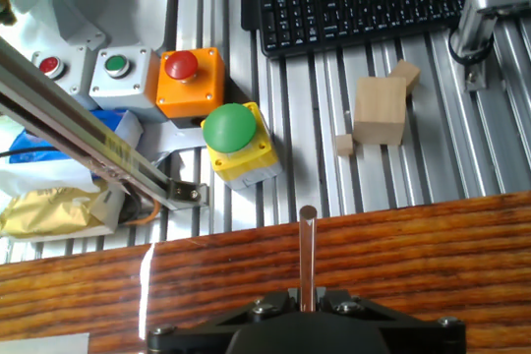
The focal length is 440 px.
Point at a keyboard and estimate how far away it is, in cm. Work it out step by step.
Location: (306, 26)
Edge pixels: (260, 28), (443, 28)
Apparent size = 443 - 260 = 183 px
True size ≈ 24.5 cm
Depth = focal length * true size / apparent size = 440 * 24.5 / 183 = 58.9 cm
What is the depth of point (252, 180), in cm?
53.0
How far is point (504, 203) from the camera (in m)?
0.49
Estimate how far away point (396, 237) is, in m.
0.49
